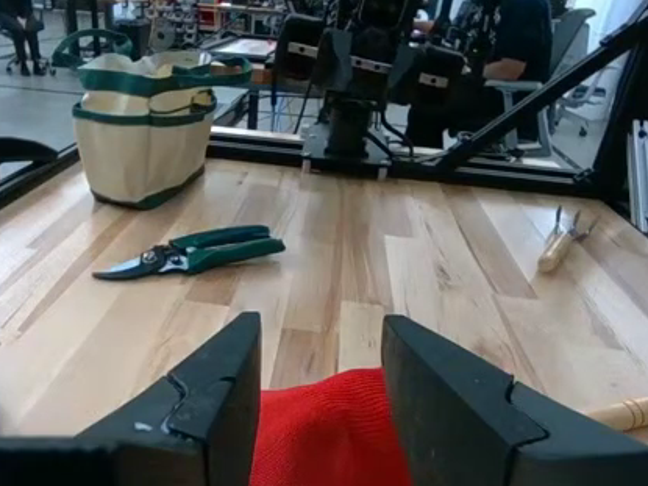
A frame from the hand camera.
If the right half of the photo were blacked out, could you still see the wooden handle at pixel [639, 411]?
No

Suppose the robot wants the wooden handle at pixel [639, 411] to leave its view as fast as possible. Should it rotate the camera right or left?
Left

